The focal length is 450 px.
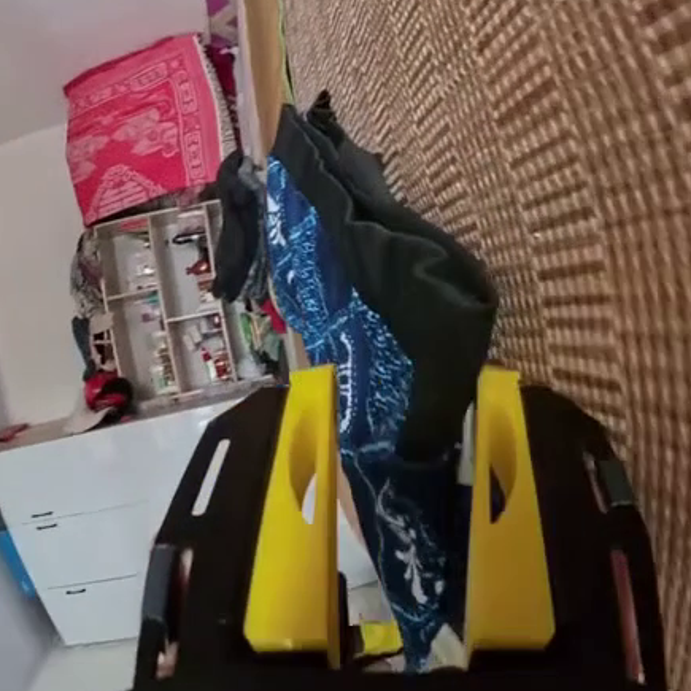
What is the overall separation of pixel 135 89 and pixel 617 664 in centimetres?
283.5

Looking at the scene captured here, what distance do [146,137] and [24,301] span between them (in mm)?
1487

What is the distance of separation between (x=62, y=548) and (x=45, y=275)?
68.78 inches

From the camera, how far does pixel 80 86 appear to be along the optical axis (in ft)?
7.065

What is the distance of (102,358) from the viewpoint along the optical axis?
256.1 cm

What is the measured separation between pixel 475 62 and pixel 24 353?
3.495m

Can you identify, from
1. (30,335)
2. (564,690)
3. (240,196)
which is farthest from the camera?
(30,335)

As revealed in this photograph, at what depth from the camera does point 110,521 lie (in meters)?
2.189

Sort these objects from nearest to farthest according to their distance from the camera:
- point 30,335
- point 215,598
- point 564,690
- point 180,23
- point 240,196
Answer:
point 564,690 → point 215,598 → point 240,196 → point 180,23 → point 30,335

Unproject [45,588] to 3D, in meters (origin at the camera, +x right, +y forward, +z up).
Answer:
(-1.928, 2.222, -1.445)

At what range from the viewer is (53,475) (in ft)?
7.061

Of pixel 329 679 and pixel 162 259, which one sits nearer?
pixel 329 679

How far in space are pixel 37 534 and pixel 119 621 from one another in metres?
0.720

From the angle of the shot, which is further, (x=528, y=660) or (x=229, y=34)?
(x=229, y=34)

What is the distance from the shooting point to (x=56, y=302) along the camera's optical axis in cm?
273.3

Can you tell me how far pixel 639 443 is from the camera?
0.099 metres

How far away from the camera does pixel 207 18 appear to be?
194.1cm

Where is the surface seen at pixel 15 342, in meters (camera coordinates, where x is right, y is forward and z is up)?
(-2.353, 2.747, 0.055)

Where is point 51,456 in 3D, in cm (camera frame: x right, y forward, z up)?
(-162.4, 214.5, -57.0)

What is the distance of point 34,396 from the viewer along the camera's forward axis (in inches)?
109.35

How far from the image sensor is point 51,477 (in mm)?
2151

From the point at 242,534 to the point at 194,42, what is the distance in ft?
8.936

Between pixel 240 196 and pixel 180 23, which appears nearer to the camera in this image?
pixel 240 196
